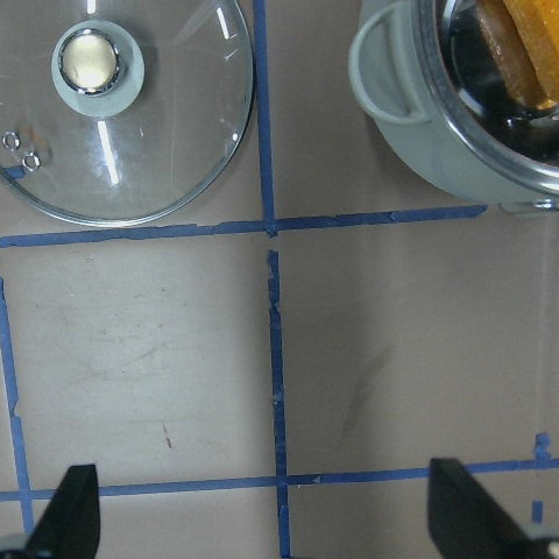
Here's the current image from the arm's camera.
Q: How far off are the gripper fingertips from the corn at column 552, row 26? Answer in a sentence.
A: Distance from the claw tips to the corn at column 552, row 26 is estimated at 35.7 cm.
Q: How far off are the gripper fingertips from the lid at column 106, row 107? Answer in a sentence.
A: Distance from the claw tips to the lid at column 106, row 107 is estimated at 34.2 cm.
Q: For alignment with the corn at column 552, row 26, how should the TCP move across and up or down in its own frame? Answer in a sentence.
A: The in-plane displacement from the gripper axis to the corn at column 552, row 26 amounts to 20.6 cm to the right and 20.3 cm up.
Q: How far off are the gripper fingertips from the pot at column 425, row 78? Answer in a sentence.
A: Distance from the claw tips to the pot at column 425, row 78 is estimated at 25.2 cm.
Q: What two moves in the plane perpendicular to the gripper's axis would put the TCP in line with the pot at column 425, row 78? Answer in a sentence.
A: The sideways and vertical offset from the gripper's axis to the pot at column 425, row 78 is 10.7 cm to the right and 15.7 cm up.
